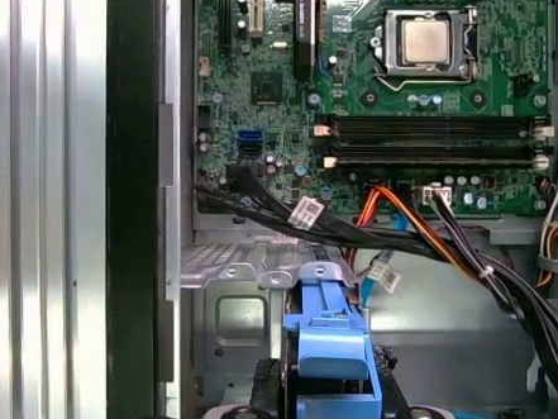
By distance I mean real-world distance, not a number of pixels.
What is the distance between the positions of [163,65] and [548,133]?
0.848 ft

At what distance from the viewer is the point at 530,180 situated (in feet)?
1.12

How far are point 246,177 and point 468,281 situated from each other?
0.612 feet

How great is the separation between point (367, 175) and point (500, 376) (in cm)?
18.0

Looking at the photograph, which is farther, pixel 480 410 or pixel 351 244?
pixel 480 410

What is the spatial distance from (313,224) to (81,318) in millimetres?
202

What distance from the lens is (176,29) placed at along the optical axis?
0.633ft

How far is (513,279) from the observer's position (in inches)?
11.32

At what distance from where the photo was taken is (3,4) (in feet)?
1.19

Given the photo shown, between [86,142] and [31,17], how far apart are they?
0.10 m

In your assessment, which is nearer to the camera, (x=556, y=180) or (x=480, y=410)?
(x=556, y=180)

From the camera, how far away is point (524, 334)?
366mm

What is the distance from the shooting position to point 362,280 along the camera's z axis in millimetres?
312

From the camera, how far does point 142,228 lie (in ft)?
0.62

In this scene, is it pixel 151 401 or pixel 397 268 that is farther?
pixel 397 268

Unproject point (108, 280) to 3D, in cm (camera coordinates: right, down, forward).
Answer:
(-6.4, 2.6, 19.1)

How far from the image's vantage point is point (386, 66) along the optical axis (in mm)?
336

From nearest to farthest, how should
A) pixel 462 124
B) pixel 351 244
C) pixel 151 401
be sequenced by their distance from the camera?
pixel 151 401
pixel 351 244
pixel 462 124

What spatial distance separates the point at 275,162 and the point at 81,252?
15.8 cm

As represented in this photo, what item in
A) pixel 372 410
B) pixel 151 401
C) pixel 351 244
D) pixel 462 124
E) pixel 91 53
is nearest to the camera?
pixel 372 410

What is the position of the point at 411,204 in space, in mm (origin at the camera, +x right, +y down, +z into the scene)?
(83, -3, 311)

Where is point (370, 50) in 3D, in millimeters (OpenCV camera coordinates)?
(63, -110, 340)

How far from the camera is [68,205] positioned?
36.9 centimetres
